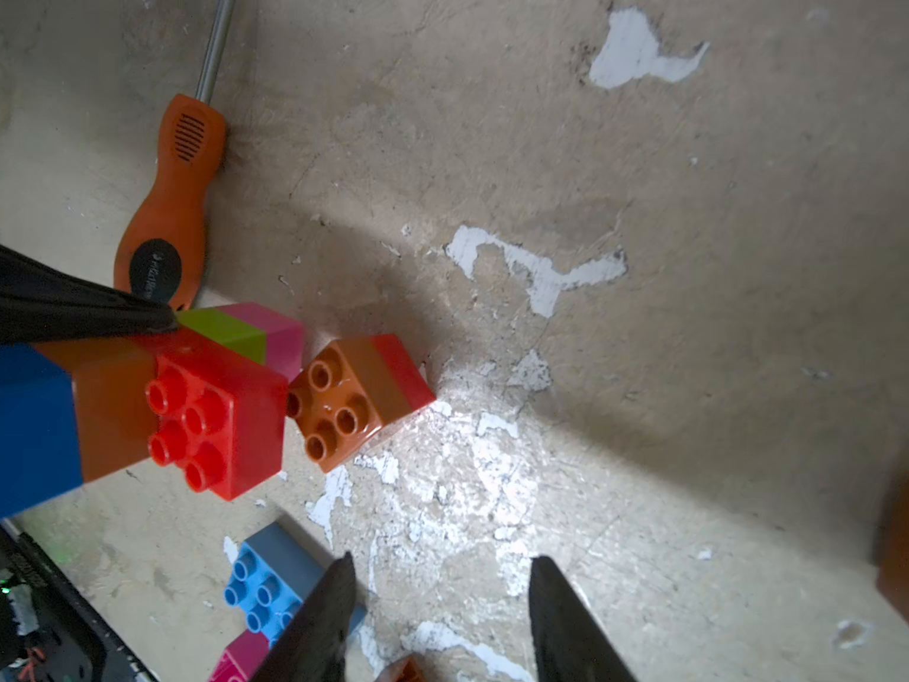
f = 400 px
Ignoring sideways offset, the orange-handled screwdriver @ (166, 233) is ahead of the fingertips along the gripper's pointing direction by 0.121 metres.
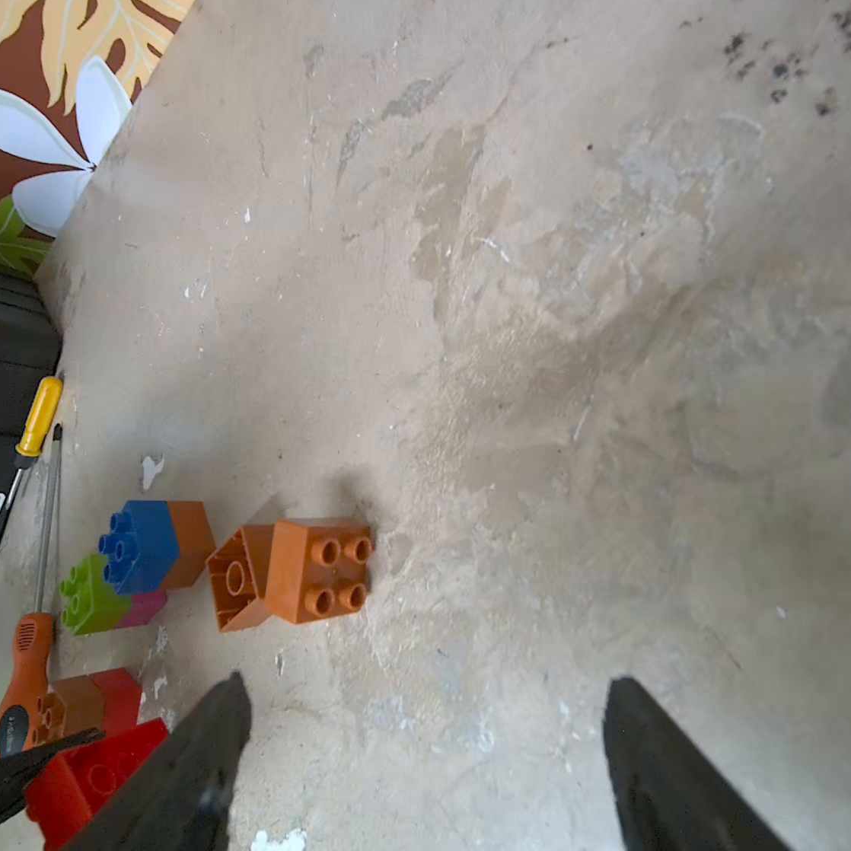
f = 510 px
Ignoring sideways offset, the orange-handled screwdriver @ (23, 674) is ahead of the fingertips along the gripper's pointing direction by 0.193 metres.
